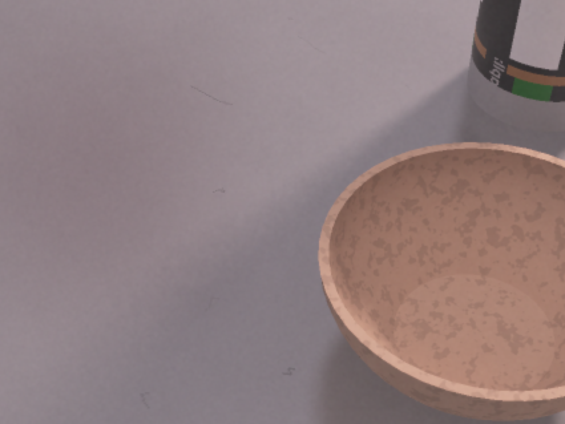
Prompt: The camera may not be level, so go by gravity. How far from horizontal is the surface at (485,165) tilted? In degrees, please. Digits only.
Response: 77

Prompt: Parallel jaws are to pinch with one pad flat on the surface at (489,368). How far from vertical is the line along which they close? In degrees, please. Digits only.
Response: 0

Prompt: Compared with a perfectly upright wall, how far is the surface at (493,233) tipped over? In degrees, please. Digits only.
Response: 39

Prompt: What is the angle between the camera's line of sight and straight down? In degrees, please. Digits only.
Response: 46

